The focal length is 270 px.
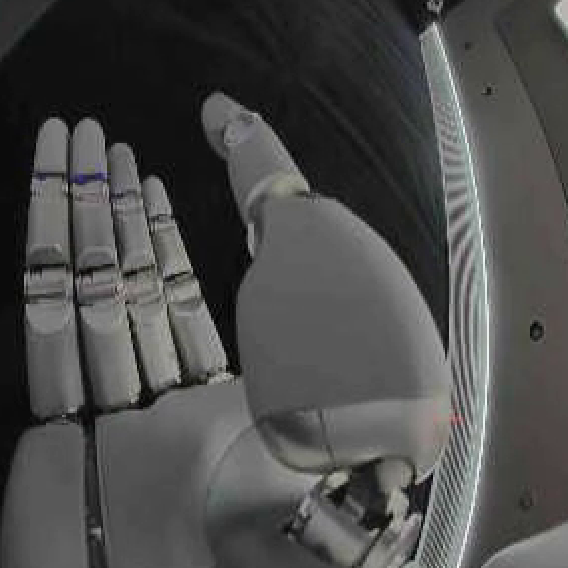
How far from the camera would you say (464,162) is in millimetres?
1836

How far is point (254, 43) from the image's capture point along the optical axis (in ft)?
2.704

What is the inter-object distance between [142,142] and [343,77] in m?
1.036

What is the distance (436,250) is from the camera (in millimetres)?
1576

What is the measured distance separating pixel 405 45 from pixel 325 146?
1936 millimetres

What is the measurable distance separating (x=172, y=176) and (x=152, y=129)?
0.129 meters

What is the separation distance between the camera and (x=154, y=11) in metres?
0.582

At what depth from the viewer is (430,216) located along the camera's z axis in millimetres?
1583

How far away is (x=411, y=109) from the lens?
67.39 inches

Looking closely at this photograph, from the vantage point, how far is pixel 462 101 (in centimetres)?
197.4

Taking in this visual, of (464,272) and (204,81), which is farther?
(464,272)

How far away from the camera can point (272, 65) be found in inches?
34.22

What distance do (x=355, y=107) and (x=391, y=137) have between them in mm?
334

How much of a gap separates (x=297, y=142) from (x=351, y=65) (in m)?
0.701

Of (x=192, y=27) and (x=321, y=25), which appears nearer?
(x=192, y=27)

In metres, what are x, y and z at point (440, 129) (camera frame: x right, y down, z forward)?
(1.426, -1.006, 2.066)

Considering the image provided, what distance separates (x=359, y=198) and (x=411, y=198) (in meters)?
0.545

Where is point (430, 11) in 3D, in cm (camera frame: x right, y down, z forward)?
(190.8, -245.0, 236.2)

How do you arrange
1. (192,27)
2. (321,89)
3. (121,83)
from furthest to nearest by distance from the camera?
(321,89), (192,27), (121,83)

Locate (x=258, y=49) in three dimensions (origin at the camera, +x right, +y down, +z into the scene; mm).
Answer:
(-69, -682, 834)

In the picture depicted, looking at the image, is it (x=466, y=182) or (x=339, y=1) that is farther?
(x=466, y=182)

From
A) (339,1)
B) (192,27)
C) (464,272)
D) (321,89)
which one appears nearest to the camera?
(192,27)

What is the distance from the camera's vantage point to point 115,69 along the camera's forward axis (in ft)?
1.668
